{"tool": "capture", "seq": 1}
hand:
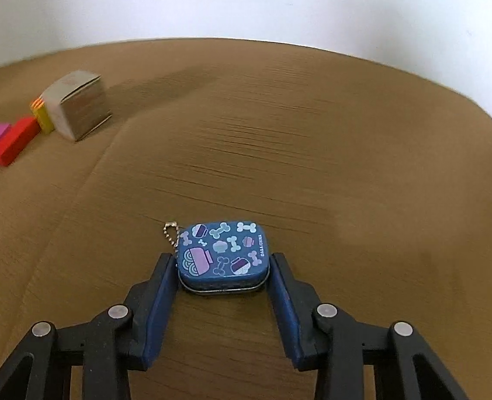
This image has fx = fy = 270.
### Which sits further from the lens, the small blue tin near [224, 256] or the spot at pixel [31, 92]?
Probably the spot at pixel [31, 92].

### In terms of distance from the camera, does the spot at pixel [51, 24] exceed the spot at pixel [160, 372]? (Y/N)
Y

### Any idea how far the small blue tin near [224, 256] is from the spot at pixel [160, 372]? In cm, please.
My estimate is 6.7 centimetres.

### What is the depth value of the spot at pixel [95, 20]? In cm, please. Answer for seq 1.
Roughly 37.2 centimetres from the viewpoint.

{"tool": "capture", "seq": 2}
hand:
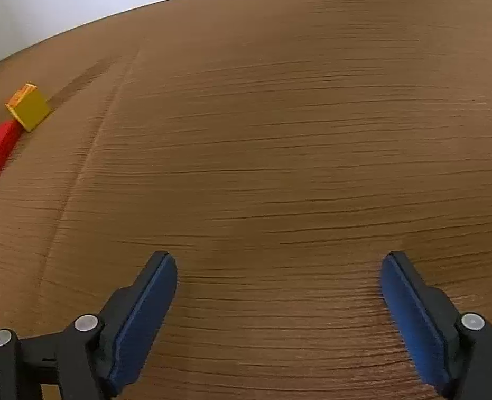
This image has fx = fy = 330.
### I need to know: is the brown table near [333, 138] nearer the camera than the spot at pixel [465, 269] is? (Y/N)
N

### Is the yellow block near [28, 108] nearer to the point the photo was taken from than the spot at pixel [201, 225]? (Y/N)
N

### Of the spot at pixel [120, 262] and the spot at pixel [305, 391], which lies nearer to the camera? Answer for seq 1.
The spot at pixel [305, 391] is nearer.

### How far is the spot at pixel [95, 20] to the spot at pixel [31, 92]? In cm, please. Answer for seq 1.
They're about 20.7 centimetres apart.

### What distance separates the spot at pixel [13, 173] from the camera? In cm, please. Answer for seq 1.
About 17.0 centimetres.

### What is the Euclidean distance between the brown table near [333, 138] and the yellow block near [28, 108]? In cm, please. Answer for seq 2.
roughly 25.4 centimetres

